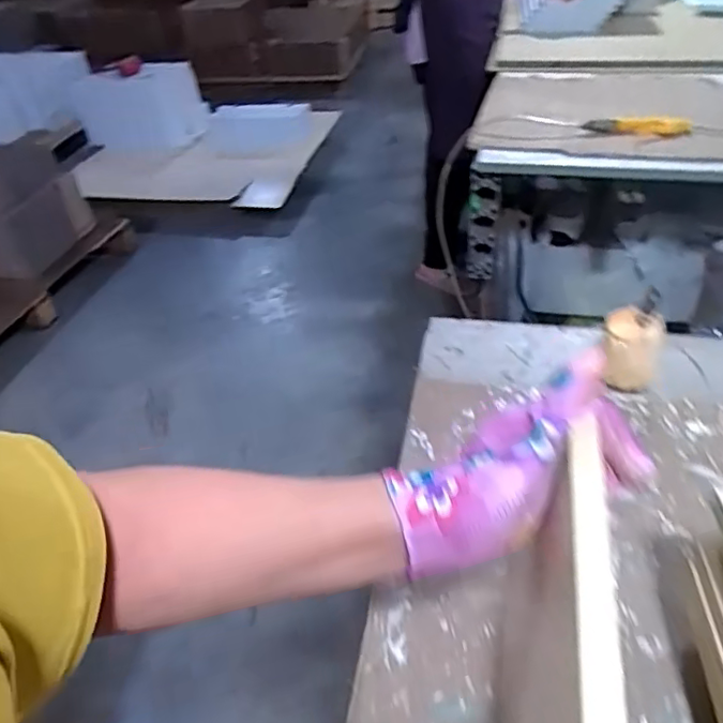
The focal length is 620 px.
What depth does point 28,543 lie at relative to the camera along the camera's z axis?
9.62 inches

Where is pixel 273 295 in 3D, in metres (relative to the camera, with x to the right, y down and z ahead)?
(-0.360, -0.273, 2.557)

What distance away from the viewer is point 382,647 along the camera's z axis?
1.443 ft

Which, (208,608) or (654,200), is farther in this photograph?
(654,200)

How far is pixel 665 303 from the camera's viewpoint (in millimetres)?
1588

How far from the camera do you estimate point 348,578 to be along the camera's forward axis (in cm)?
32.6

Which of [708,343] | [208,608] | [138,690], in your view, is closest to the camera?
[208,608]

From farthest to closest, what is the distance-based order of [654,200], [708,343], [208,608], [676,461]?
[654,200] > [708,343] > [676,461] > [208,608]

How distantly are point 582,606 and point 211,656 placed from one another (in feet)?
4.366

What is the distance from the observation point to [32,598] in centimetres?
23.8

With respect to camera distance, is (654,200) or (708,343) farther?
(654,200)

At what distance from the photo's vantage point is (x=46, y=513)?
0.855ft

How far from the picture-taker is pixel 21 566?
0.781ft

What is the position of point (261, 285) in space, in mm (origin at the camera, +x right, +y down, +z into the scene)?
(-413, -316, 2587)

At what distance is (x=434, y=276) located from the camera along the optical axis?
8.035ft

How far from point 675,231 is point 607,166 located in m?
0.492

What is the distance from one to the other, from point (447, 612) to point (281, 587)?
185mm

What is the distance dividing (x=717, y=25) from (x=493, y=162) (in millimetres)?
1050

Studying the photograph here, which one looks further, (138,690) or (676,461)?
(138,690)

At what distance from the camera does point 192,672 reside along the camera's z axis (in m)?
1.362

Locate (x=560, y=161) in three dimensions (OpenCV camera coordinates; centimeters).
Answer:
(36.1, -36.2, 112.3)

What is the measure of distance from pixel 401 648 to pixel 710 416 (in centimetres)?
37.8

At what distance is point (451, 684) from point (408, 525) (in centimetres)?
17.9
